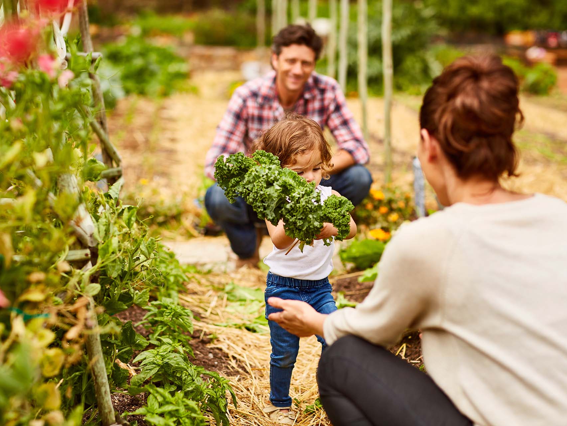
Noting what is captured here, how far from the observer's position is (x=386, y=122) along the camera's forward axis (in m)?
4.55

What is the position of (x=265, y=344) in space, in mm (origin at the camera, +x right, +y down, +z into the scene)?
(-96, 688, 2860)

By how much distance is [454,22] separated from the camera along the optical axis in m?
16.4

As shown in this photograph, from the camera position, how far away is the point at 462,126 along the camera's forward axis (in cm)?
142

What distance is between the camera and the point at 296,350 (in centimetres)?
217

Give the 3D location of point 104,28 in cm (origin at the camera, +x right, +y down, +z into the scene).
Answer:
(-480, -493, 1449)

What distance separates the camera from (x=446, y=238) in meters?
1.37

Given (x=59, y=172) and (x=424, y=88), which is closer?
(x=59, y=172)

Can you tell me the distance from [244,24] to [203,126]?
25.6 feet

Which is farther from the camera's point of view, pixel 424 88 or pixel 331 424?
pixel 424 88

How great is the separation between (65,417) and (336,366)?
835mm

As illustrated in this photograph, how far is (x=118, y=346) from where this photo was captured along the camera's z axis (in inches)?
73.3

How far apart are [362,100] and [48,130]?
4.14m

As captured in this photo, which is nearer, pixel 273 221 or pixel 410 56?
pixel 273 221

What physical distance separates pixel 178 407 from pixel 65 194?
2.55ft

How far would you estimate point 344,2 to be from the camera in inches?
215

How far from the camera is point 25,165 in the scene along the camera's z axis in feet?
4.34

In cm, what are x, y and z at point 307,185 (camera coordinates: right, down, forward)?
(8, -9, 181)

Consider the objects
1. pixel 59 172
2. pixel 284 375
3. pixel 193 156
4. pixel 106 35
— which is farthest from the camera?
pixel 106 35

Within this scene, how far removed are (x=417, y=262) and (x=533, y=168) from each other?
16.5 ft

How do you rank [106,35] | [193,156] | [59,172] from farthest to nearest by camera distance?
1. [106,35]
2. [193,156]
3. [59,172]

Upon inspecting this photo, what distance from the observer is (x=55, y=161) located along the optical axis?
4.35 feet

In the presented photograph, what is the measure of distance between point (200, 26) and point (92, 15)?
3436 mm
